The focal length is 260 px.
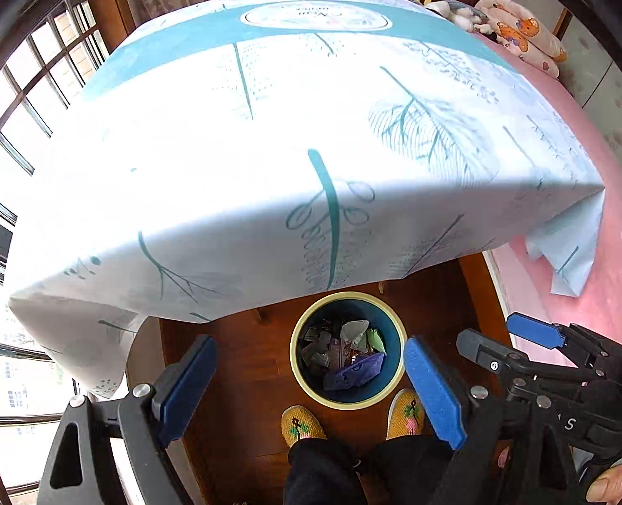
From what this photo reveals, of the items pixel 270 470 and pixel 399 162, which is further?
pixel 270 470

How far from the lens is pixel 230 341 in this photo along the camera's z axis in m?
0.704

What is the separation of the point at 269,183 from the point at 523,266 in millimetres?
532

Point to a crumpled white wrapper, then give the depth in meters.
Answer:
[353, 331], 0.600 meters

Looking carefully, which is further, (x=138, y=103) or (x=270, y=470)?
(x=270, y=470)

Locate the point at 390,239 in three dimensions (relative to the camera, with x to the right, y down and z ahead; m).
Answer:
(0.049, -0.008, 0.153)

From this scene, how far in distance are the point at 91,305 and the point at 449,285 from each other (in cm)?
90.1

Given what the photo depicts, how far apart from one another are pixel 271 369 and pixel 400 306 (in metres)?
0.431

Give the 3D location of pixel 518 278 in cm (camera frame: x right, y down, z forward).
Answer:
(44.5, 4.6, 41.2)

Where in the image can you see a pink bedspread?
[608, 278]

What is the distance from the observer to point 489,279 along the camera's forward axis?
53.1cm

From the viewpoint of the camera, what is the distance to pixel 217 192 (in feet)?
0.355

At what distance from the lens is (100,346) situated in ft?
0.622

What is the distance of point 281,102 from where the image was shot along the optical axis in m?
0.135

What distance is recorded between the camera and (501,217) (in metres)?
0.165

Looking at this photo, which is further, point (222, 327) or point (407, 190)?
point (222, 327)

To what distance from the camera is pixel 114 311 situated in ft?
0.685

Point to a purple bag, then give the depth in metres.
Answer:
(357, 369), 0.555 metres

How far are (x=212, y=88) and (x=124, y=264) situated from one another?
131 millimetres

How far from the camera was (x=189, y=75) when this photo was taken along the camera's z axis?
156mm
